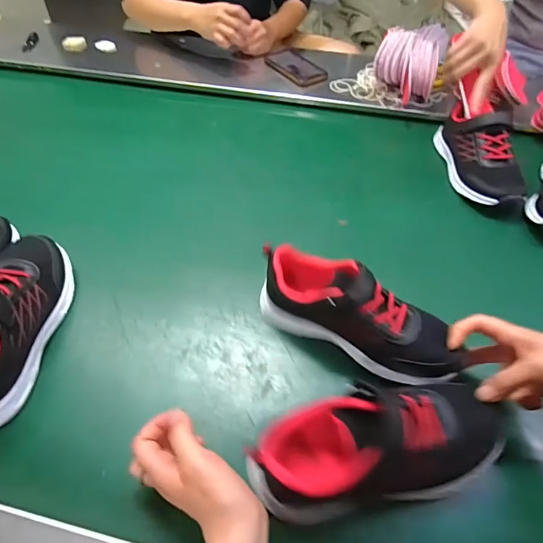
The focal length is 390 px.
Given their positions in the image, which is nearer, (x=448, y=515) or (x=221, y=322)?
(x=448, y=515)

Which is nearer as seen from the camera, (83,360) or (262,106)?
(83,360)

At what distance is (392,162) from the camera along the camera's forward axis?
69.0cm

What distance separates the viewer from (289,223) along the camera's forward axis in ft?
2.012

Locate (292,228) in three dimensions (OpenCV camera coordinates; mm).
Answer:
(33, -67, 607)

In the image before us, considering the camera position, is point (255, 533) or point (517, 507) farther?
point (517, 507)

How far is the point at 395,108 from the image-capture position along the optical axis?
783 mm

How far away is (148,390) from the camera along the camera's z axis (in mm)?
427

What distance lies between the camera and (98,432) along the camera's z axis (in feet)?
1.294

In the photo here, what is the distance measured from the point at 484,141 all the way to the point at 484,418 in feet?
1.483

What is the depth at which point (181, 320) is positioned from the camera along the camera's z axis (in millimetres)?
487

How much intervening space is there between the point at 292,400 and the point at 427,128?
610mm

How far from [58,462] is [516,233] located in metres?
0.651

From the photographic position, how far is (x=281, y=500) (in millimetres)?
340

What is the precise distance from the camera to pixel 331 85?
82.8 cm

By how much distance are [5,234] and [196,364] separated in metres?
0.323

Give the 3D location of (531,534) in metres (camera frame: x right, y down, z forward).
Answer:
(0.258, 0.262, 0.385)

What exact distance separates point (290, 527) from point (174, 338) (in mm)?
234

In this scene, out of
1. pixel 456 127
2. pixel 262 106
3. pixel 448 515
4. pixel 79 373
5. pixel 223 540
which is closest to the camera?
pixel 223 540

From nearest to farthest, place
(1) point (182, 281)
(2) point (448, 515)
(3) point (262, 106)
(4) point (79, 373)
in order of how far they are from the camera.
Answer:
(2) point (448, 515)
(4) point (79, 373)
(1) point (182, 281)
(3) point (262, 106)

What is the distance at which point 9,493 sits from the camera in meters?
0.346

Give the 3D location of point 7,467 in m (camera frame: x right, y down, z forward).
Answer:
(-0.248, 0.184, 0.364)

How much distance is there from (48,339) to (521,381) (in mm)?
496
